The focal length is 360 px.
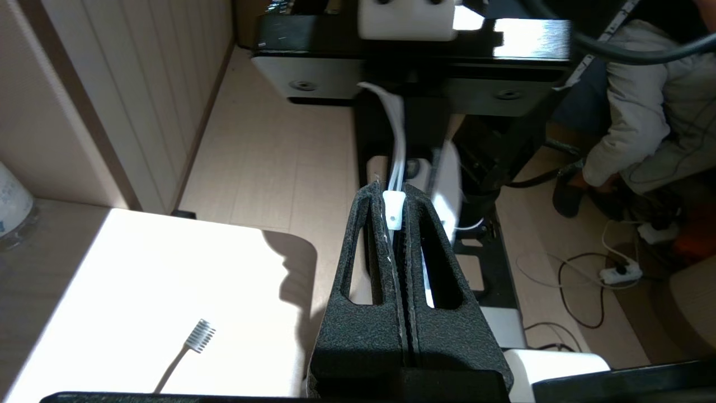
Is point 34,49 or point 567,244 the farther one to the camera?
point 567,244

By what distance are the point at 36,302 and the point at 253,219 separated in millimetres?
918

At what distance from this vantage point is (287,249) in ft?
1.218

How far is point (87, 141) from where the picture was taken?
28.8 centimetres

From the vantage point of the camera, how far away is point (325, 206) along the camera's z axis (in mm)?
1296

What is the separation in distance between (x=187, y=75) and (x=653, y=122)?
1445 millimetres

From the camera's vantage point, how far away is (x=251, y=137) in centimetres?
141.3

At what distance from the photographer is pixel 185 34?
1086 millimetres

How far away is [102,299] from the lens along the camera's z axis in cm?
30.7

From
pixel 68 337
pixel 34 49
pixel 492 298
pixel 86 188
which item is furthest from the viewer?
pixel 492 298

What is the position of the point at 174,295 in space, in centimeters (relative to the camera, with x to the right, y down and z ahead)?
(-16.6, 7.7, 32.1)

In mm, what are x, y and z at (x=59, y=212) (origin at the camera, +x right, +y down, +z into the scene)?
(-289, 4, 344)

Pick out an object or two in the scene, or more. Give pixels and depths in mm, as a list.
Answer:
- person [643, 112]: 1102 mm

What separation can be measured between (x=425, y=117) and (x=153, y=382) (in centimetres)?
28.4

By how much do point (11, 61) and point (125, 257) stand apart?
17.2 cm

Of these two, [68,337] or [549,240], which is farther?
[549,240]

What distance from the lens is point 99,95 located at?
674mm

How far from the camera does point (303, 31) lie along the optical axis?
148 mm
